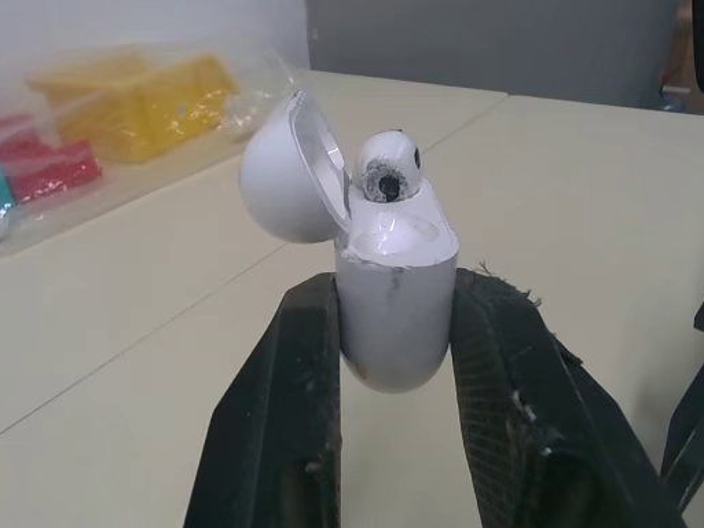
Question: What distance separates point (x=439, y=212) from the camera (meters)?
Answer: Maybe 0.09 meters.

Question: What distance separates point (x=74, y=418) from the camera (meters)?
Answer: Maybe 0.24 meters.

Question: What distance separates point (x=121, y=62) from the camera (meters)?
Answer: Maybe 0.54 meters.

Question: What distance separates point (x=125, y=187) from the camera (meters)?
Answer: Maybe 0.45 meters.

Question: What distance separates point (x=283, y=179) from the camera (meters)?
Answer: Maybe 0.08 meters.

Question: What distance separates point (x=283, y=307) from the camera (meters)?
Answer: Maybe 0.08 meters.

